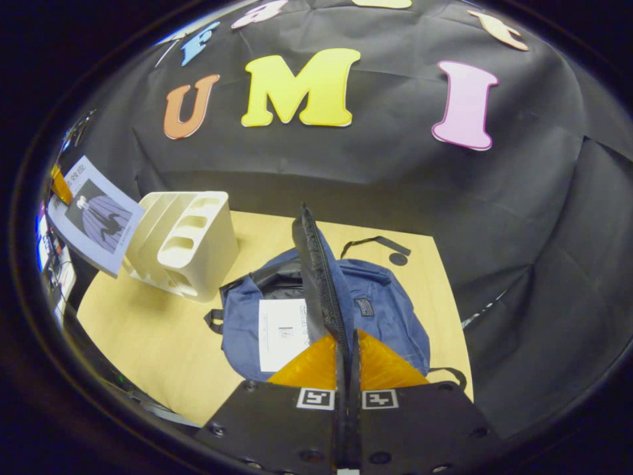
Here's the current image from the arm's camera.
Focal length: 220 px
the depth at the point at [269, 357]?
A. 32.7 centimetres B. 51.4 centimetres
A
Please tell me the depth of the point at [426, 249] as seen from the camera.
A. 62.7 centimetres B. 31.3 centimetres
A
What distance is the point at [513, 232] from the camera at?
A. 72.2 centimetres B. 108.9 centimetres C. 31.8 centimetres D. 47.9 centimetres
D
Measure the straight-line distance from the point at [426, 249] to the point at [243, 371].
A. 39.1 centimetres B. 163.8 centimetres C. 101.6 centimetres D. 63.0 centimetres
D
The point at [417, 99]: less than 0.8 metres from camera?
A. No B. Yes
B
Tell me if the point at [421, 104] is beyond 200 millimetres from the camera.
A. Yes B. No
A
